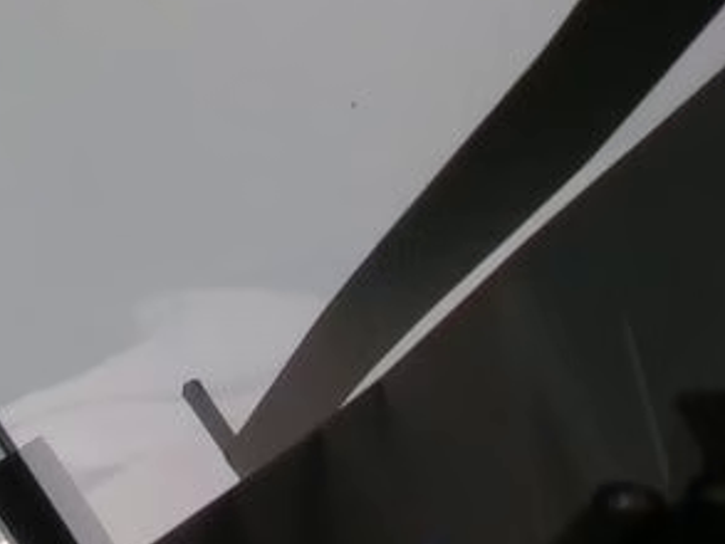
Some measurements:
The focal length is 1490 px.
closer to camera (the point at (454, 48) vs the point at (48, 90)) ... point at (454, 48)
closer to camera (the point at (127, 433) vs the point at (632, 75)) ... point at (632, 75)
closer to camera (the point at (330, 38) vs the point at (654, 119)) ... point at (654, 119)
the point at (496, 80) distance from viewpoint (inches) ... 9.9
